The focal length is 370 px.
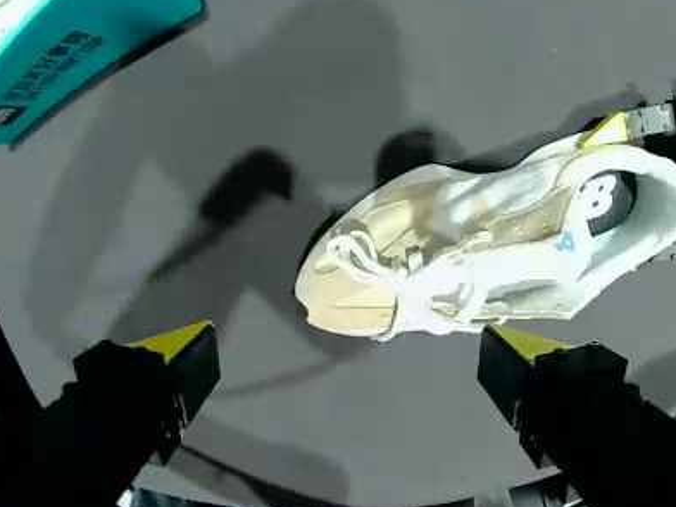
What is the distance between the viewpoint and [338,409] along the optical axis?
0.353 meters

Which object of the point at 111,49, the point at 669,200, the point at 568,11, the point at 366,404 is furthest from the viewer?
the point at 366,404

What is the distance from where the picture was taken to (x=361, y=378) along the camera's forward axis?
337 mm

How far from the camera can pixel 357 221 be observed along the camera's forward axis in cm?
24.9

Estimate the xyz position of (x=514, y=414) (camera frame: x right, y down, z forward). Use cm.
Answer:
(4.6, 4.5, 8.3)

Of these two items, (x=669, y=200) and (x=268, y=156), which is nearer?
(x=669, y=200)

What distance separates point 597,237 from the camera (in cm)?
22.0

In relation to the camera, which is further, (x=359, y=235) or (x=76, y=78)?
(x=76, y=78)

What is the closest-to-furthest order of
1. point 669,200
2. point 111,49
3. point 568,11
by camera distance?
point 669,200
point 568,11
point 111,49

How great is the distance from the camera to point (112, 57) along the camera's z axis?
271 millimetres

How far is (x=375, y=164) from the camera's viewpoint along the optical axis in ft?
0.907

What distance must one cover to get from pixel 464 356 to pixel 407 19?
0.294 metres

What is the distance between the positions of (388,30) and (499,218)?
0.170 m

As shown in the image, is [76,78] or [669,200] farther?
[76,78]

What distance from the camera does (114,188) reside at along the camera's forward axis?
32.5cm

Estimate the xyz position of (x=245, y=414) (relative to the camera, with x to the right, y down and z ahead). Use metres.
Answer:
(-0.106, 0.185, 0.379)

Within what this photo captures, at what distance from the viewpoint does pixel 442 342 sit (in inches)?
12.31

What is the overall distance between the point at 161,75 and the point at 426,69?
23.9cm

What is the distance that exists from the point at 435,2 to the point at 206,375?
288mm

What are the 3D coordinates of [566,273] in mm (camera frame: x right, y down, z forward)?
(133, 16, 185)

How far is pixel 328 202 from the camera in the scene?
291 millimetres

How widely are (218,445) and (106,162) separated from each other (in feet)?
1.179

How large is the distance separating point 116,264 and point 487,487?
1.678 feet
